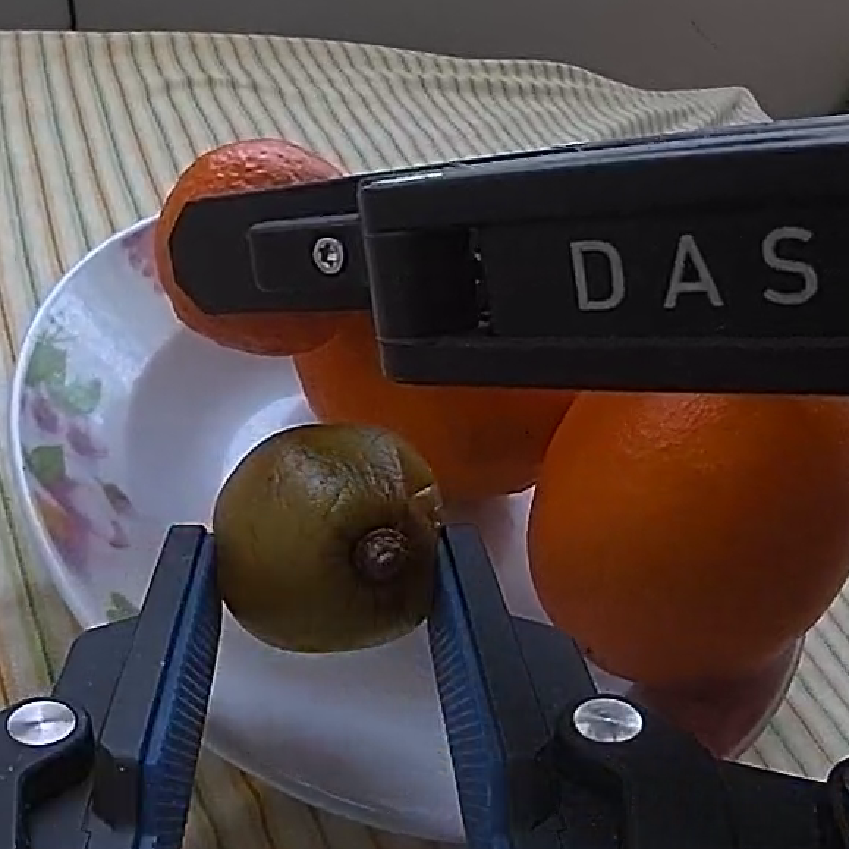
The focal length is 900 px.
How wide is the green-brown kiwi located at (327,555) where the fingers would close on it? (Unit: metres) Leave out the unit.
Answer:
0.029
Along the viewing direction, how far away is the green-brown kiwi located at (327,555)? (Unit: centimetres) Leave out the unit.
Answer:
11.0
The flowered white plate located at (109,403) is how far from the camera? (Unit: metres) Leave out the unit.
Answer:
0.179
